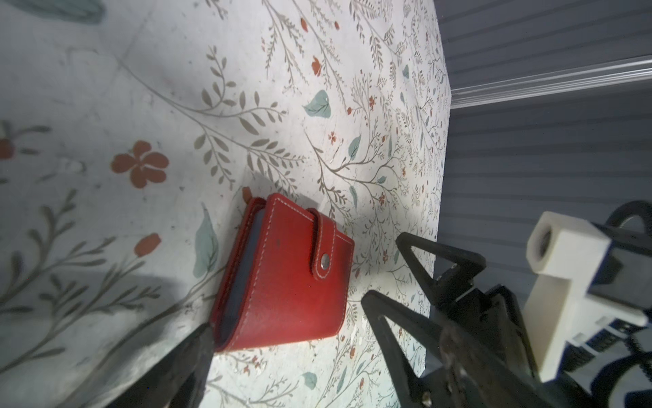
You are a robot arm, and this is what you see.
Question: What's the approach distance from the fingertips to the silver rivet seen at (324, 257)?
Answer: It's 2.3 in.

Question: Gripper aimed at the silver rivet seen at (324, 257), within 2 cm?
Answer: Yes

